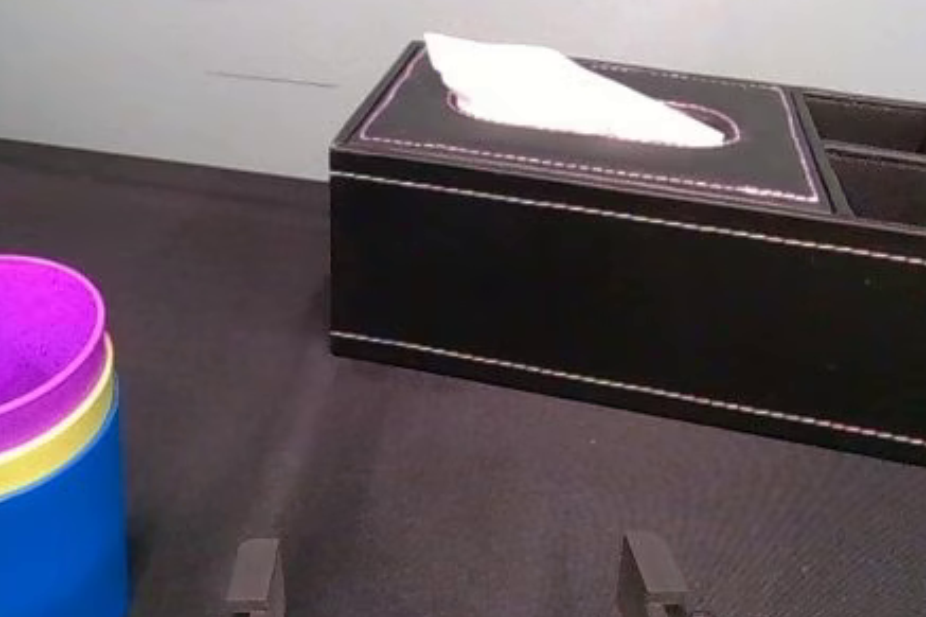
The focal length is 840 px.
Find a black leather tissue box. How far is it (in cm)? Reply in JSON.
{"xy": [825, 278], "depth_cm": 27.5}
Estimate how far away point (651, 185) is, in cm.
27.9
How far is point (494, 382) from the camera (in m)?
0.338
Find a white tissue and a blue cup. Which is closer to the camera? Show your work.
White tissue: at (505, 83), depth ≈ 32.4 cm
Blue cup: at (24, 565), depth ≈ 19.3 cm
Comparison: 19.3 < 32.4
Answer: blue cup
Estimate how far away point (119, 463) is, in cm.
21.0
